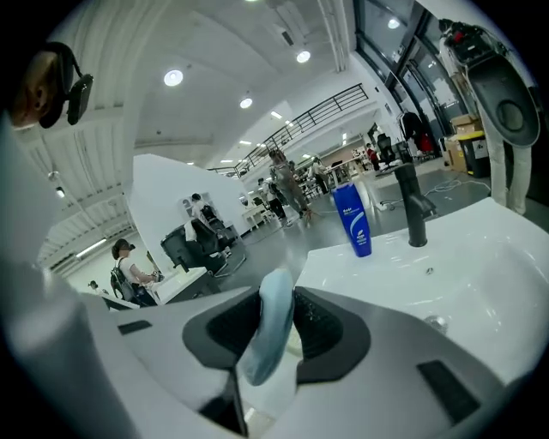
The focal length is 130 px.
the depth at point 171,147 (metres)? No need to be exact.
4.8 m
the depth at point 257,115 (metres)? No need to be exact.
5.1 m
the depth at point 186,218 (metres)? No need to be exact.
2.9 m
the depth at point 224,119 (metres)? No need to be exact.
4.8 m
